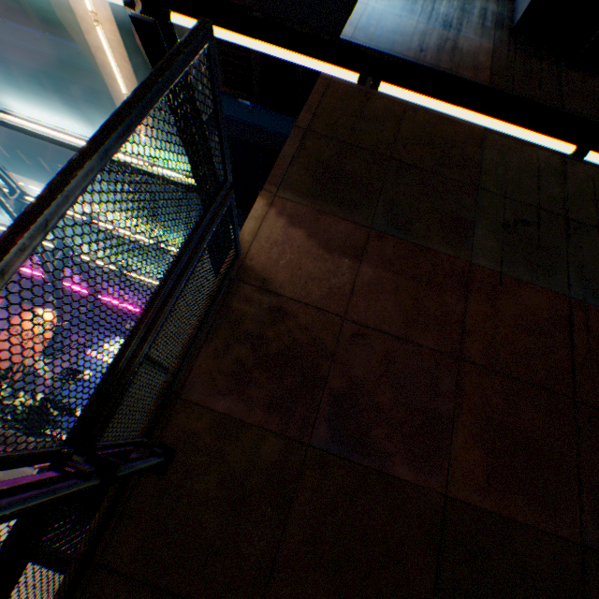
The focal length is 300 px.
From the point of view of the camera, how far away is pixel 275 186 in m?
4.49

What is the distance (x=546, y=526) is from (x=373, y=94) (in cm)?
679

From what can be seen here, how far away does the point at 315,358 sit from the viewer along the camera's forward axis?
3555 mm

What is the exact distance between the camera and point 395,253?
168 inches

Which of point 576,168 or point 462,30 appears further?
point 462,30

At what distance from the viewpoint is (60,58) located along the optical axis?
16.2 m

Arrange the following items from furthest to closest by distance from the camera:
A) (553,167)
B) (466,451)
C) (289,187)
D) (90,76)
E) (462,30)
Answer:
(90,76) > (462,30) > (553,167) > (289,187) > (466,451)

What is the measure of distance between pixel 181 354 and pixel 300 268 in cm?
183

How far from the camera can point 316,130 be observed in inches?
199

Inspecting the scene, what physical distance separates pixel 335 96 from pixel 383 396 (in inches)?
205

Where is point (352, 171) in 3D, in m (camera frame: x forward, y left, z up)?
(4.79, -0.85, 2.04)

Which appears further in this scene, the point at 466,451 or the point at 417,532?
the point at 466,451

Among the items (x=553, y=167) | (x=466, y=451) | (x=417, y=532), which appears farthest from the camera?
(x=553, y=167)

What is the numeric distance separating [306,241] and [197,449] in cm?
284

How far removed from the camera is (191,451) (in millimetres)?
3043

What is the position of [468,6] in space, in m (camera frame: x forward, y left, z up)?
(7.37, -4.16, 7.22)

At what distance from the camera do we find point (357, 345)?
12.1ft

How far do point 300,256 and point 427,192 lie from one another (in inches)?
95.9

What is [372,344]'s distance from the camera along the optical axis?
12.1 feet

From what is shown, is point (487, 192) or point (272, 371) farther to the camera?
point (487, 192)

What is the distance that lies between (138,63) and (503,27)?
11.3 meters

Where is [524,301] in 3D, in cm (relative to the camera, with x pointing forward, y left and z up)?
(420, -316, -3)

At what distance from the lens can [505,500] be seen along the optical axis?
126 inches
